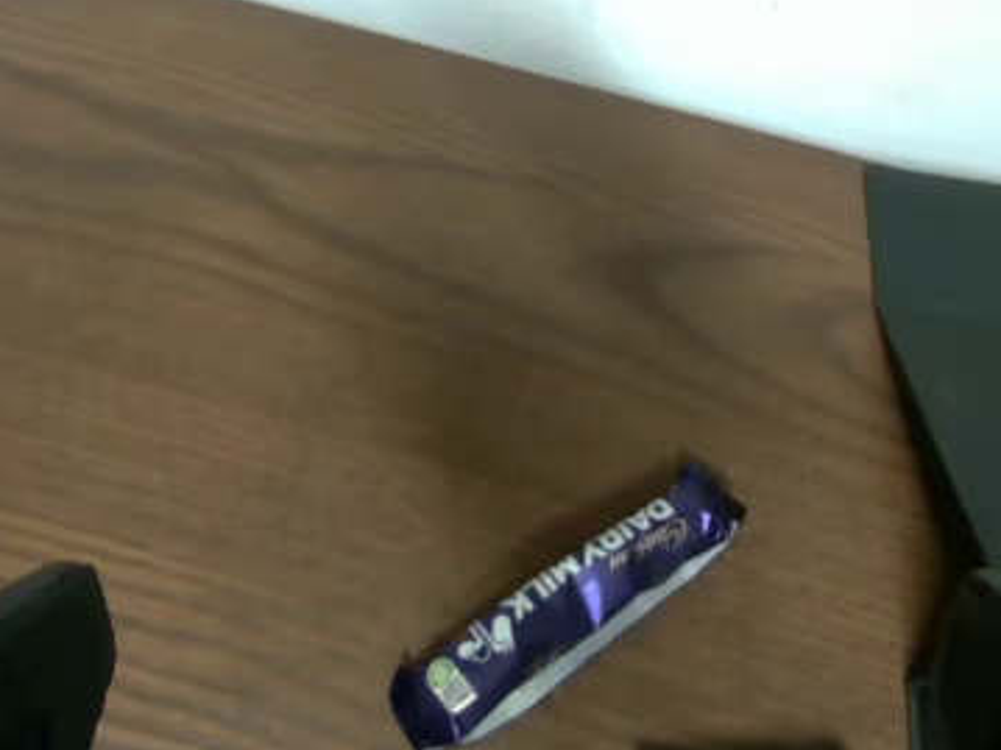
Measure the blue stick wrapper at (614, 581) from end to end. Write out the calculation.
Physical span ≈ 14.4 cm
Edge pixels: (404, 730), (730, 500)
Span in pixels = √((730 − 404)² + (730 − 500)²) = 399 px
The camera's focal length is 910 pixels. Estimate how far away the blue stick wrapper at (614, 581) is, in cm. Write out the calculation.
Distance = focal length × physical span ÷ span in pixels = 910 × 14.4 ÷ 399 = 32.8 cm
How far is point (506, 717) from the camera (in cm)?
31.3
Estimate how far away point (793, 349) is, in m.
0.41
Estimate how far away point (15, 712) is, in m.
0.08
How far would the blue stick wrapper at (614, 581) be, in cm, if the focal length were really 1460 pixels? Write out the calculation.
Distance = focal length × physical span ÷ span in pixels = 1460 × 14.4 ÷ 399 = 52.7 cm
